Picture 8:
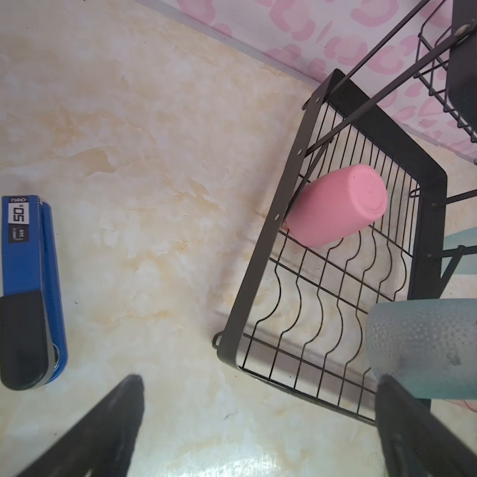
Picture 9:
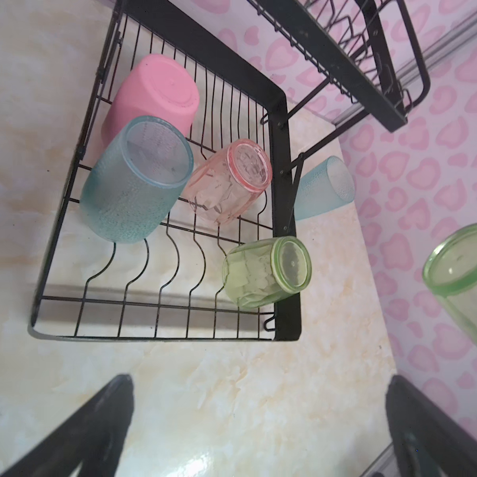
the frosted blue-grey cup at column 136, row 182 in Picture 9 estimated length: 0.126 meters
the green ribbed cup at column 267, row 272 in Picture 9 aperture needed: 0.072 meters
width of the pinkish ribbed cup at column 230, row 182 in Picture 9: 0.071 meters
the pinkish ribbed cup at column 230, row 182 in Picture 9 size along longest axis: 0.111 meters
